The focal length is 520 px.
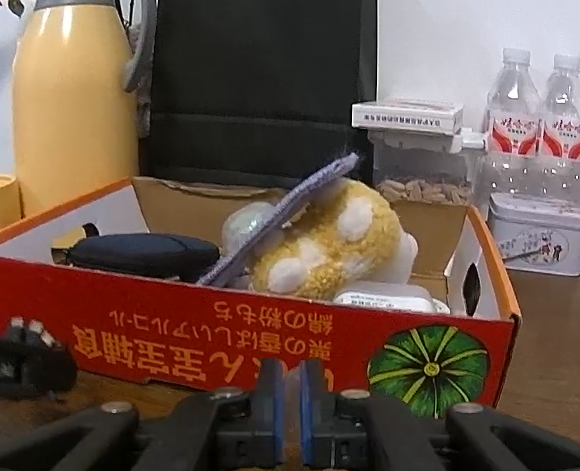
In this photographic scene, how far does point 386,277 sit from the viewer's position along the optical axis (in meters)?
0.33

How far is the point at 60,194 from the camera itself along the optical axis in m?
0.48

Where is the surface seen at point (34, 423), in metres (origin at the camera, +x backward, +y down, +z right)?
(-0.238, 0.099, -0.135)

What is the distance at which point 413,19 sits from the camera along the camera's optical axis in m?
0.57

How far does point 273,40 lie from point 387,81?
0.16 metres

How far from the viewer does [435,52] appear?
578 mm

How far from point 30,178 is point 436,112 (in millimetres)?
397

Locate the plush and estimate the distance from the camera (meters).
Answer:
(330,238), 0.308 meters

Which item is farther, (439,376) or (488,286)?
(488,286)

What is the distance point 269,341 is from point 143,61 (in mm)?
344

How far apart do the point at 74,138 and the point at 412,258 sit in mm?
333

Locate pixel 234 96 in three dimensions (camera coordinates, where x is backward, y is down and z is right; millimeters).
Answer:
(-558, -153, -61)

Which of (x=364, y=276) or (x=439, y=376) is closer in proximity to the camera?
(x=439, y=376)

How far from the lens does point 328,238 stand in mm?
308

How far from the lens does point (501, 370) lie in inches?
8.95

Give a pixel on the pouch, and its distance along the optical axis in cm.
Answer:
(141, 252), 33.9 cm

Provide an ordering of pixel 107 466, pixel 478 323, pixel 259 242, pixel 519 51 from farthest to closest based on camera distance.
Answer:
pixel 519 51 → pixel 259 242 → pixel 478 323 → pixel 107 466

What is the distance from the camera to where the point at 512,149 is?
0.53 meters

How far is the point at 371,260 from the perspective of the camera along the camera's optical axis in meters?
0.31
